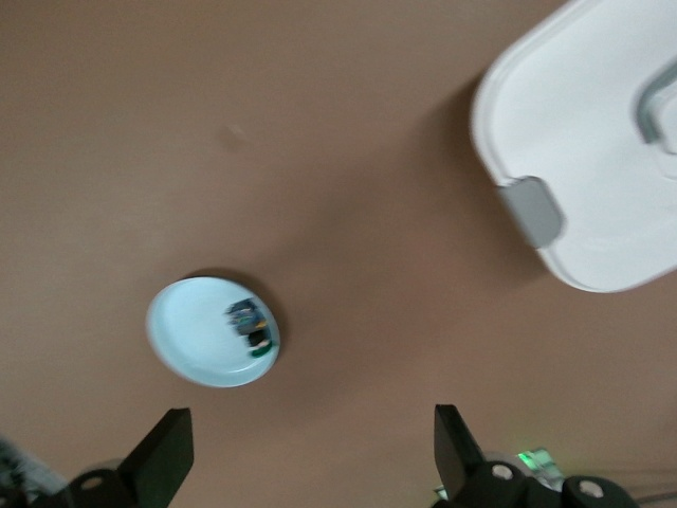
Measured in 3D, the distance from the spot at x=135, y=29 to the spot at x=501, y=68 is 39.3 centimetres.
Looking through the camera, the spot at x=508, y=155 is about 32.2 centimetres away.
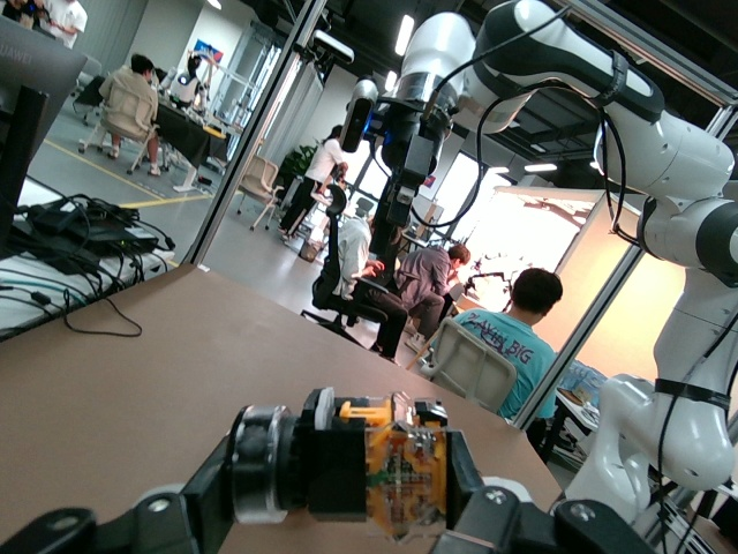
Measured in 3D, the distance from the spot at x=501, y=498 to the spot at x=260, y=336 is 110.9 centimetres.
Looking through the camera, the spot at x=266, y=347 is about 112.4 centimetres away.
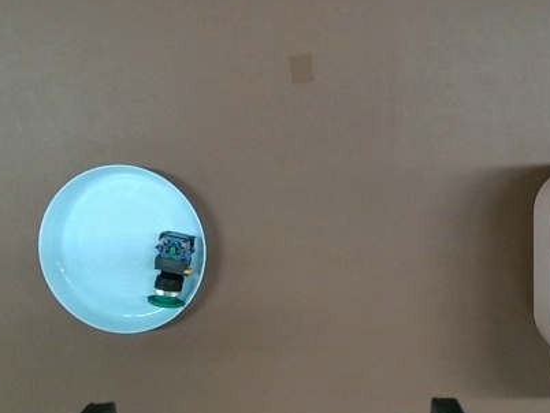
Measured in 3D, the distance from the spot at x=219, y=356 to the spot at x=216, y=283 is 8.3 centimetres.
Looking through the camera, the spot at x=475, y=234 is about 55.2 centimetres away.
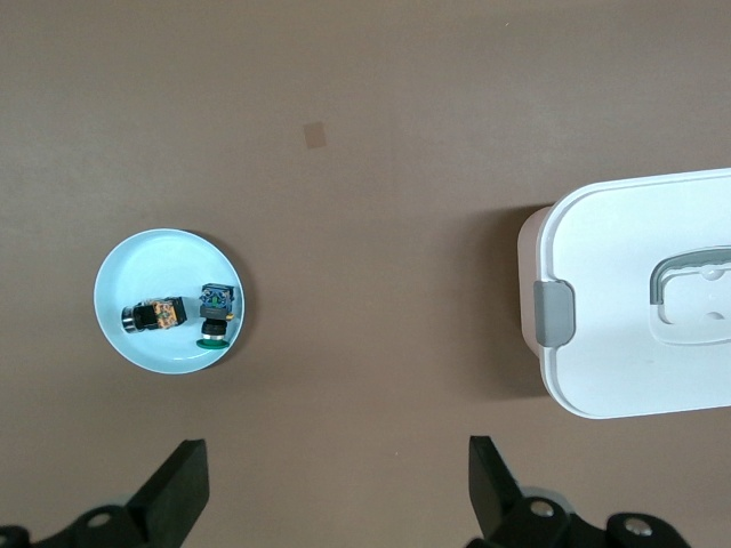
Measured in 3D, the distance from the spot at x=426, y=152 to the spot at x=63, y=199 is 45.2 centimetres.
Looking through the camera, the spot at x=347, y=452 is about 60.1 centimetres away.
